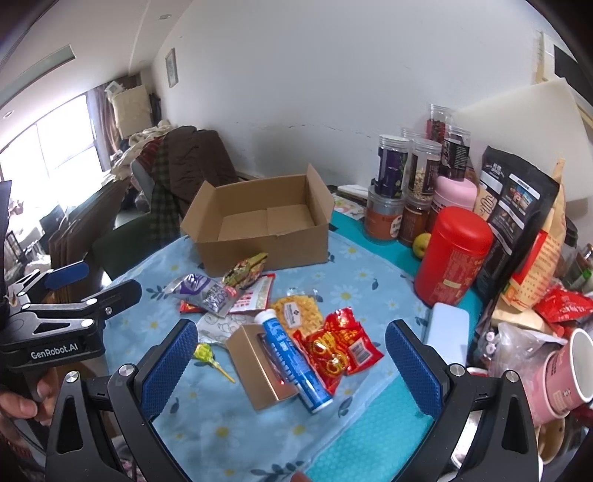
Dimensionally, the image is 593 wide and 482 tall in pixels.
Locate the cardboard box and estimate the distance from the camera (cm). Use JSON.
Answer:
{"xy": [259, 222], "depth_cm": 55.4}

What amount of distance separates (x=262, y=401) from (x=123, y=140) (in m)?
2.772

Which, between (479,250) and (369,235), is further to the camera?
(369,235)

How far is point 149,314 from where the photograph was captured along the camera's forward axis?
13.76 inches

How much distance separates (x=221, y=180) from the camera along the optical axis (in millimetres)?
1031

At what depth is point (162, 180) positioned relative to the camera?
2.641ft

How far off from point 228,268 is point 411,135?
0.448m

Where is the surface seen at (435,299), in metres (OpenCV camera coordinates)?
(0.231, 0.073, 0.311)

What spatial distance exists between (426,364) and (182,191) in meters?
1.004

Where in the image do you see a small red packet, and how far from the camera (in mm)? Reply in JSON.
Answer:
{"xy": [188, 307], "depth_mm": 342}

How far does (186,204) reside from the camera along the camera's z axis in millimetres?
908

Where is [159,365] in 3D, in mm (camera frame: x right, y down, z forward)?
(-52, 43, 70)

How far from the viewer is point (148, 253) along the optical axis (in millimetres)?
1033

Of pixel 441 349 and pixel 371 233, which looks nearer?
pixel 441 349

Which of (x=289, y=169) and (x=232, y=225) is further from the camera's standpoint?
(x=289, y=169)

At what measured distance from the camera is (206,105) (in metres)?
1.204

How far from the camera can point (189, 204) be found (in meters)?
0.921

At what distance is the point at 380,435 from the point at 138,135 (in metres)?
2.774

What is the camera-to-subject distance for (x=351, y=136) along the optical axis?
2.026 feet
